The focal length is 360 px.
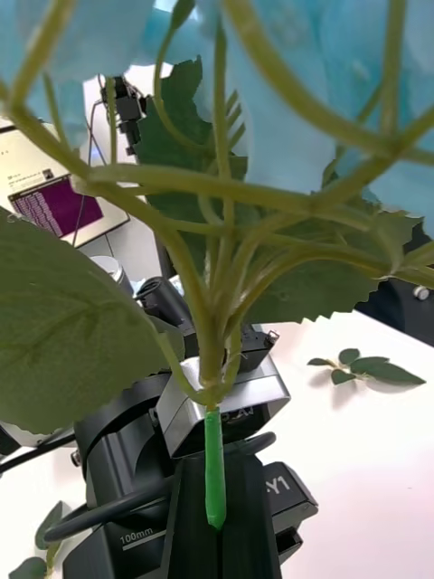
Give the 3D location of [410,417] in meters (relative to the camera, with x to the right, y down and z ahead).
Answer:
(0.250, 0.160, 0.444)

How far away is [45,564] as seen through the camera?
1.437 feet

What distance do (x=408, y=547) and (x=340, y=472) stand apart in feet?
0.309

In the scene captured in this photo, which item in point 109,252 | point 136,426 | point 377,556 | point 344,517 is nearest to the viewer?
point 136,426

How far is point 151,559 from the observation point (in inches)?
5.66

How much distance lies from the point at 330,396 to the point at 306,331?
0.169 m

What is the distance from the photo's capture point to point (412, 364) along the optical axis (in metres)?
0.514

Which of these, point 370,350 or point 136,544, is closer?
point 136,544

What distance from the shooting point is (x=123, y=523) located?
0.149 meters

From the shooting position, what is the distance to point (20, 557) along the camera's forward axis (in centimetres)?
46.6

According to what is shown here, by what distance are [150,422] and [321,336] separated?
51.7 cm

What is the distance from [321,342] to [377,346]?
0.092m

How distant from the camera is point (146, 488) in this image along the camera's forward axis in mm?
151

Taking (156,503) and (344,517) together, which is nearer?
(156,503)

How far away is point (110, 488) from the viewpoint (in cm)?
16.5

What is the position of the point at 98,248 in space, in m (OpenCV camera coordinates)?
(-0.669, -0.248, 2.078)

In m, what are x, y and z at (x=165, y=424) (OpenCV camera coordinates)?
(-0.019, 0.054, 0.142)

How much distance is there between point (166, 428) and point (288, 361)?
500 mm

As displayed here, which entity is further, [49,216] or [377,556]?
[49,216]

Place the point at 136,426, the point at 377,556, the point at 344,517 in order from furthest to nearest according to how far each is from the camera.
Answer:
the point at 344,517 → the point at 377,556 → the point at 136,426

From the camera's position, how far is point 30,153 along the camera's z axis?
1.684 metres

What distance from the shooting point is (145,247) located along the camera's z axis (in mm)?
2249

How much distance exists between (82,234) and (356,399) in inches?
68.45
